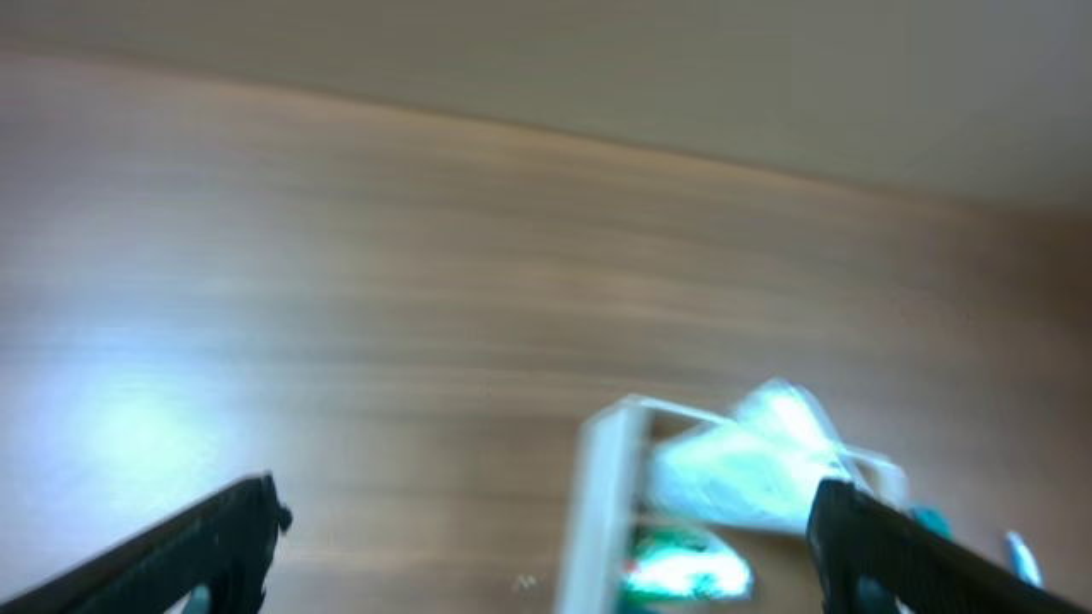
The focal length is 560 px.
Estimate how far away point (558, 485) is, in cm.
41.9
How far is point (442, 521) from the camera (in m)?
0.40
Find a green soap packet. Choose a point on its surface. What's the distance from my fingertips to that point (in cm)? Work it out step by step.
Where the fingertips would meet: at (541, 504), depth ≈ 9.5 cm
Green soap packet: at (688, 568), depth ≈ 36.2 cm
Forward = object depth - fingertip depth = 36.2 - 9.5 = 26.7 cm
Right of the fingertips ≈ 9.4 cm
Down from the fingertips ≈ 13.8 cm
Distance = √(forward² + right² + down²) = √(26.7² + 9.4² + 13.8²) = 31.5 cm
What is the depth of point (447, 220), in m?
0.48
